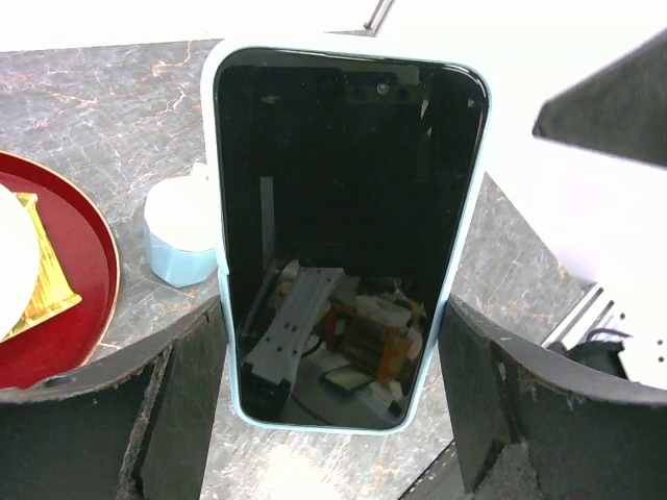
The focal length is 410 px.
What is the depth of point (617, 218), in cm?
70.8
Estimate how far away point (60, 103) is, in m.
0.503
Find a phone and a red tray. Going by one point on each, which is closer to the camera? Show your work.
Phone: at (344, 140), depth ~ 10.8 cm
Red tray: at (56, 346), depth ~ 37.6 cm
Depths: 10.8 < 37.6
Answer: phone
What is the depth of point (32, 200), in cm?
40.2
